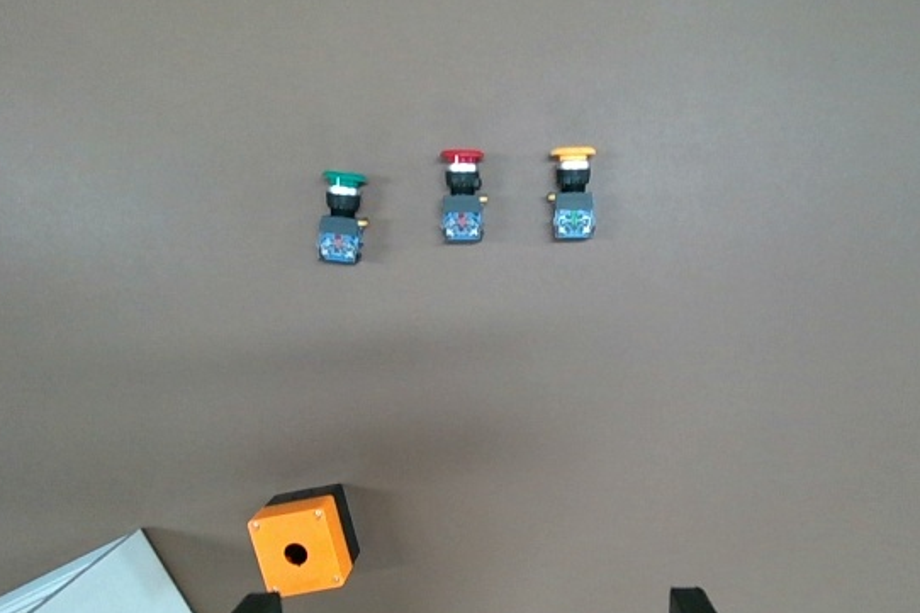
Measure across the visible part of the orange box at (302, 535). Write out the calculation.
Actual span ≈ 9.2 cm
Edges: (292, 493), (316, 589)
Apparent span = √((316 − 292)² + (589 − 493)²) = 99 px
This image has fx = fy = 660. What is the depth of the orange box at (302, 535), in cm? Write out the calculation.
Depth = focal length × actual span ÷ apparent span = 660 × 9.2 ÷ 99 = 61.3 cm
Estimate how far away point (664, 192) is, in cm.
58.9
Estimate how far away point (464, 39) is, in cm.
56.5
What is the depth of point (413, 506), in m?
0.650
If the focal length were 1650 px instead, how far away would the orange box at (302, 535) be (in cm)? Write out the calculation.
Depth = focal length × actual span ÷ apparent span = 1650 × 9.2 ÷ 99 = 153.3 cm
